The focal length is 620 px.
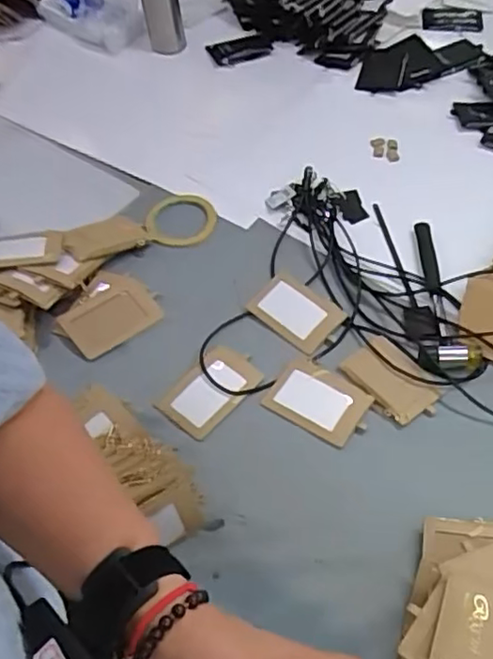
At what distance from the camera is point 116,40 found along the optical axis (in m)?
1.128

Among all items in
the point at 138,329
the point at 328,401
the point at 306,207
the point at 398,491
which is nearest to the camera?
the point at 398,491

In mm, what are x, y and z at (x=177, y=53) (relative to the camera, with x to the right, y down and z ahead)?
(-117, -484, 1158)

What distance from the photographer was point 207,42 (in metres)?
1.156

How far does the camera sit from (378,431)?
67.1 centimetres

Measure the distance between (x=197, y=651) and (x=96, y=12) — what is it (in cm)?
111.1

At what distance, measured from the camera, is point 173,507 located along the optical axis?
58.4 cm

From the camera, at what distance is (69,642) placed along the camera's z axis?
0.351m

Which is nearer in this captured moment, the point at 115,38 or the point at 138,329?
the point at 138,329

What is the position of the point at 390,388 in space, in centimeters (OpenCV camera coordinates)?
(16.4, 6.8, 69.7)

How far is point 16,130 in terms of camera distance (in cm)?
106.9

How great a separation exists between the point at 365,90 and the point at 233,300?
500mm

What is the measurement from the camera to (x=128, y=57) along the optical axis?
1.125 meters

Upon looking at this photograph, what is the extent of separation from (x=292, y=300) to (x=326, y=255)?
9.9 centimetres

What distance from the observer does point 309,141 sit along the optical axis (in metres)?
1.000

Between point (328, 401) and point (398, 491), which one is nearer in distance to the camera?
point (398, 491)

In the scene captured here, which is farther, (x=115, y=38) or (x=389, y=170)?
(x=115, y=38)

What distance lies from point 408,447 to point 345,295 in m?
0.225

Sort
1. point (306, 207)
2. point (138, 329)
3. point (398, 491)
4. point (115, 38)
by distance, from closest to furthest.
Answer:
point (398, 491)
point (138, 329)
point (306, 207)
point (115, 38)

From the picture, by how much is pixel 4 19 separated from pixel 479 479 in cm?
107.7

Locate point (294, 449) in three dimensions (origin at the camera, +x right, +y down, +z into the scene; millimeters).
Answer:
(53, 132, 673)

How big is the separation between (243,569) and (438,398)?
0.288 meters

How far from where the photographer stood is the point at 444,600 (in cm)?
48.2
